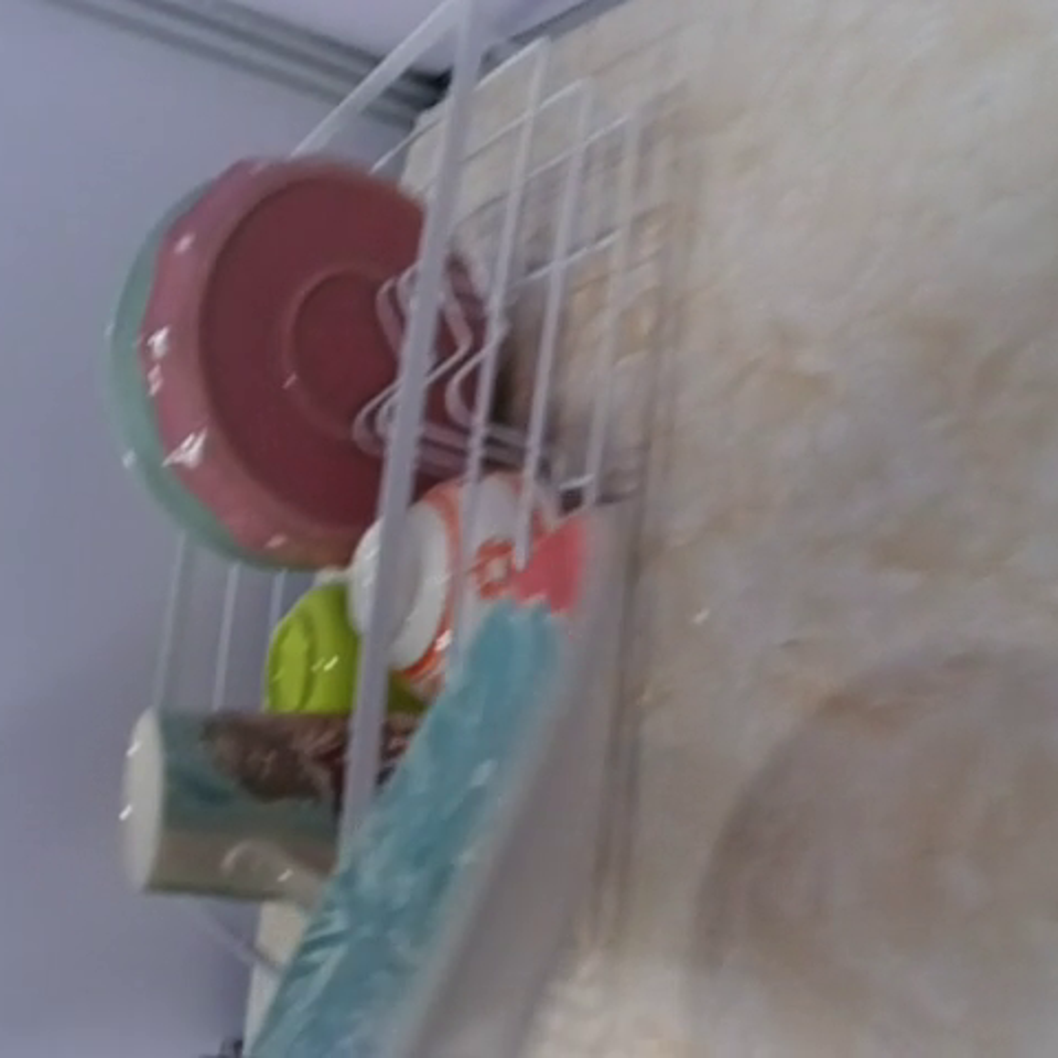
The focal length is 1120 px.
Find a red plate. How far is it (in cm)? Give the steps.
Location: (265, 347)
Opposite edges: (238, 543), (300, 162)
Span in the image = √((300 − 238)² + (543 − 162)²) = 386 px
True span ≈ 17.0 cm
Depth = focal length × true span / span in the image = 1120 × 17.0 / 386 = 49.3 cm
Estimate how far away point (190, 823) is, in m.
0.394
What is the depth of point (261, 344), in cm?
45.6
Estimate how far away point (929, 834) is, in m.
0.318
